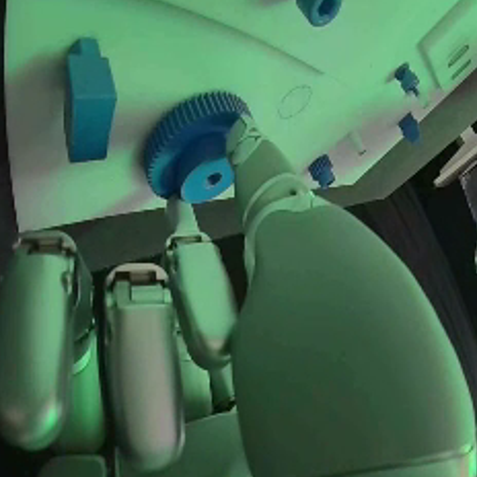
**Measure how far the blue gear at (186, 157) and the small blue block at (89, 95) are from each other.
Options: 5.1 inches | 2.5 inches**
2.5 inches

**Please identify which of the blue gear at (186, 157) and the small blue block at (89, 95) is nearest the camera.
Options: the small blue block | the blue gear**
the small blue block

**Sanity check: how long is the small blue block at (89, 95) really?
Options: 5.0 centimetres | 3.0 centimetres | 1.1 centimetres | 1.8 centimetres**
3.0 centimetres

